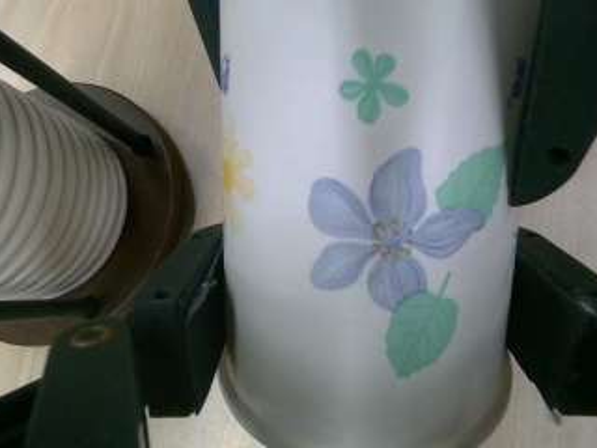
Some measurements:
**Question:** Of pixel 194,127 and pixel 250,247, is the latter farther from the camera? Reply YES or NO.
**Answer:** NO

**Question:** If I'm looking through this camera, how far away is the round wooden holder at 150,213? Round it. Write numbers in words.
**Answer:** sixteen centimetres

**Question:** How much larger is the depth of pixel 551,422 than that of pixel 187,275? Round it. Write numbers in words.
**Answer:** six centimetres

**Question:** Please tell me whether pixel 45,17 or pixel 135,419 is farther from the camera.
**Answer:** pixel 45,17

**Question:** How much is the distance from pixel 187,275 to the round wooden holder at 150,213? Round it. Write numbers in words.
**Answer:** ten centimetres

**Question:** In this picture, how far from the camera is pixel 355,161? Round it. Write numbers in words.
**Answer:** five centimetres

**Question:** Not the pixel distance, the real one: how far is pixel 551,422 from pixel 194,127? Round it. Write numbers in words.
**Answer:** seventeen centimetres

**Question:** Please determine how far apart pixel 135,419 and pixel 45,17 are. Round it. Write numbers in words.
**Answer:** twenty-two centimetres

